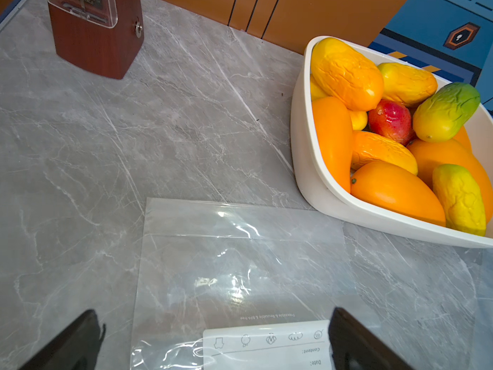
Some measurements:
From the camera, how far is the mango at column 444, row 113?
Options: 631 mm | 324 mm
324 mm
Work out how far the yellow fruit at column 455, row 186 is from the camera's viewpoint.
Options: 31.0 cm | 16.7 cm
31.0 cm
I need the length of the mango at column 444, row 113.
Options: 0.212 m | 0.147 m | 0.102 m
0.102 m
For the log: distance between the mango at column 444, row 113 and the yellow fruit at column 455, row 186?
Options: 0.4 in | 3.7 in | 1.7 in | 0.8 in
3.7 in
